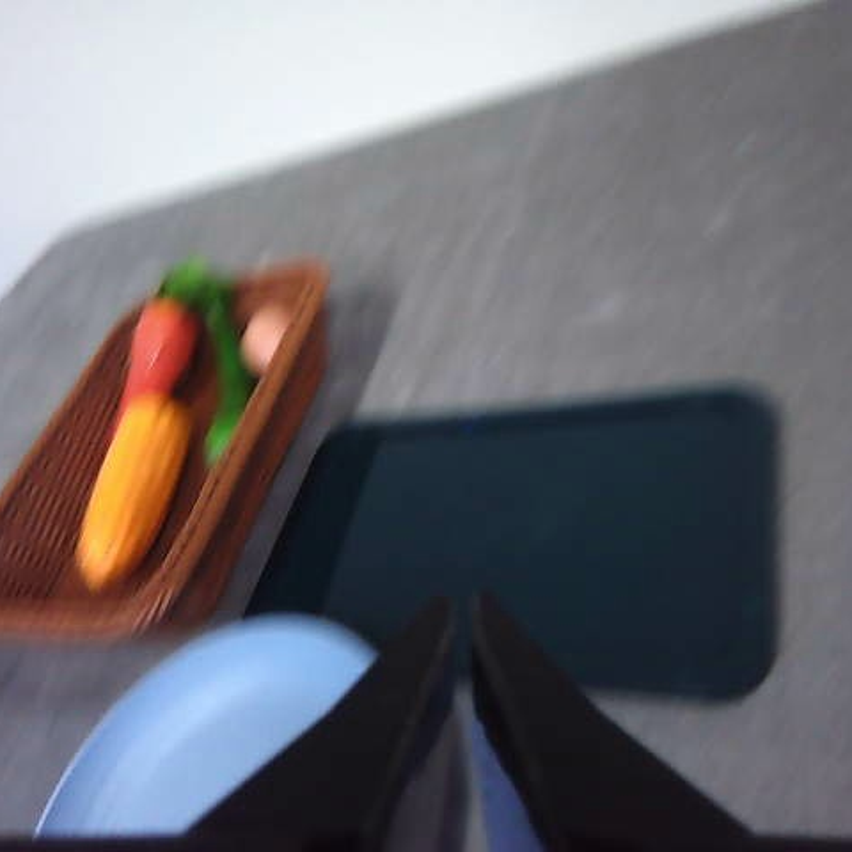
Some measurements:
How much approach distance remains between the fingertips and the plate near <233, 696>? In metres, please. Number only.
0.219

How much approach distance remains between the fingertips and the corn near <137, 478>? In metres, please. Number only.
0.345

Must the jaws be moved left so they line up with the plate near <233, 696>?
Yes

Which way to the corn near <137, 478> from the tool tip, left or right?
left

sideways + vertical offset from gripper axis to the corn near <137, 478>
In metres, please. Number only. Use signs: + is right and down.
(-0.197, 0.138)

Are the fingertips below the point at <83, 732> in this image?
No

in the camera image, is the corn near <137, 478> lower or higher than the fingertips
Higher

